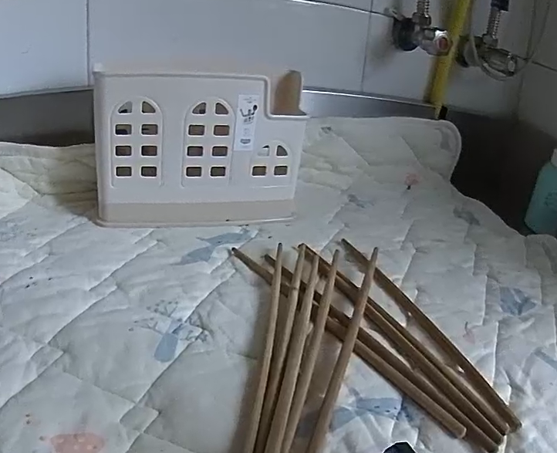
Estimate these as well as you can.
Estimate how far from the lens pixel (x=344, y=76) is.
22.6 in.
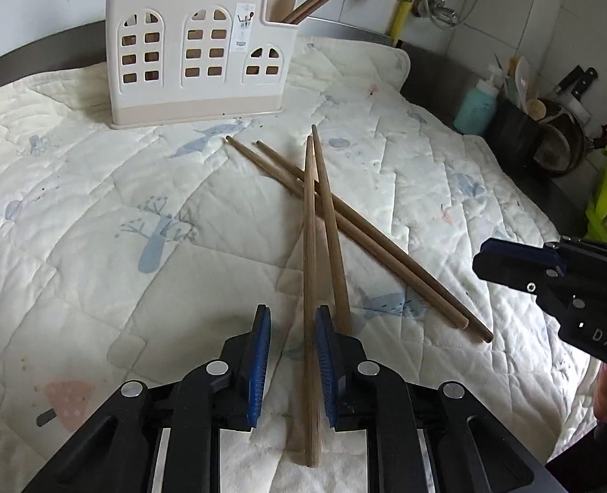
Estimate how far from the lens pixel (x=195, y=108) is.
9.5 in.
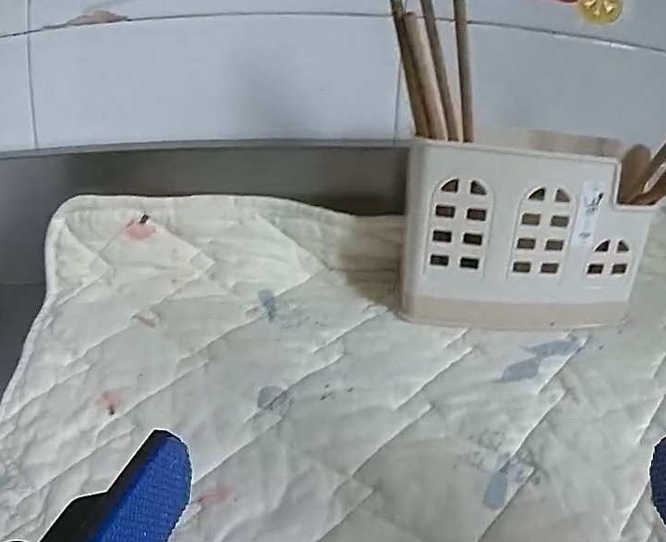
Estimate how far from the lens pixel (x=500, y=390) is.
14.1 in.
